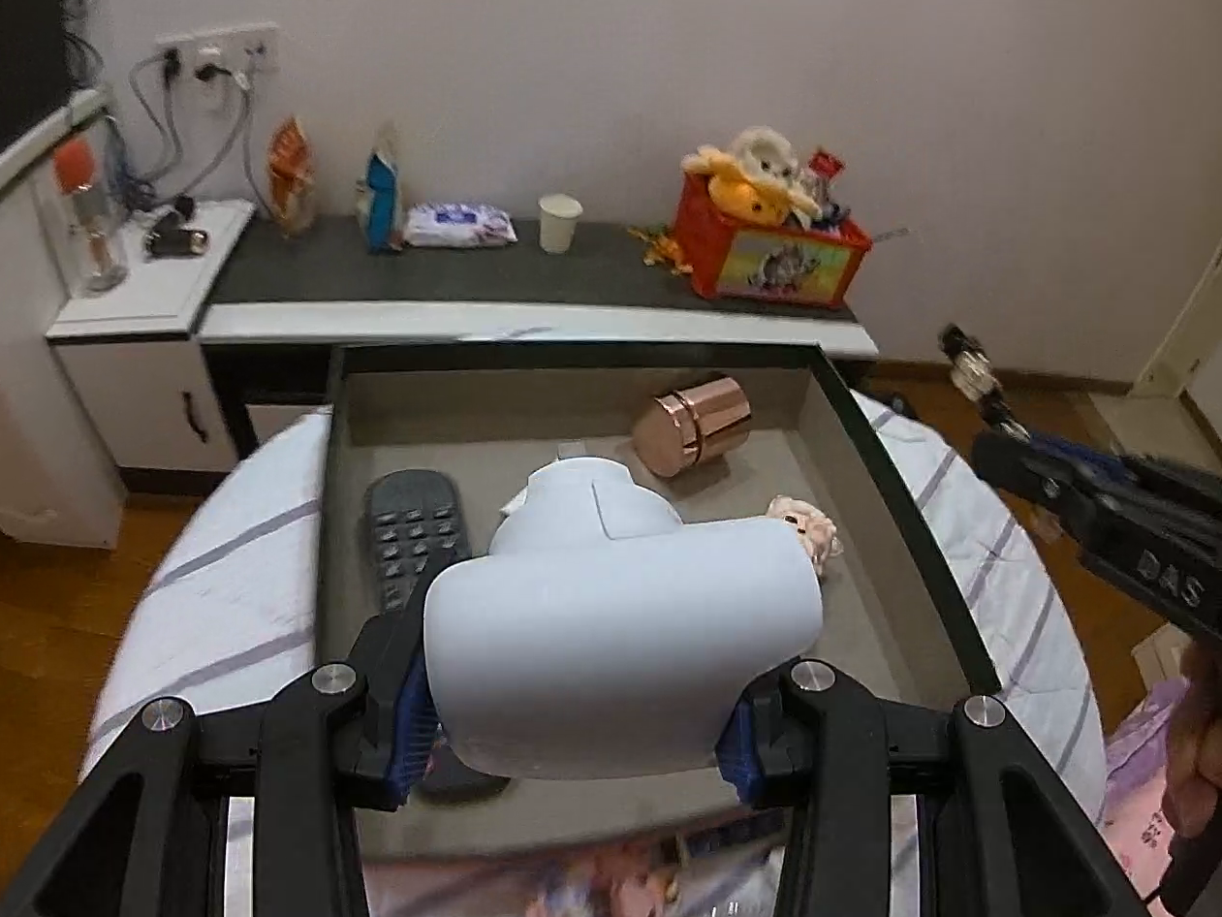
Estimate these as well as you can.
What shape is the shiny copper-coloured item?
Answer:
It is a cylinder.
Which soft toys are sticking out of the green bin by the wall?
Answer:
The bin by the wall is red, not green, and a white and a yellow-orange plush toy stick out of it.
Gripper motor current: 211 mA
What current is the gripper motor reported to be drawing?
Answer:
211 mA
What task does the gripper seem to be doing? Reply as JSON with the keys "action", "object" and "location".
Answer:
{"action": "picking up or putting down", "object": "smooth white object", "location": "shallow tray"}
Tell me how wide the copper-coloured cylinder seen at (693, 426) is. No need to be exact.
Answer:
44 millimetres.
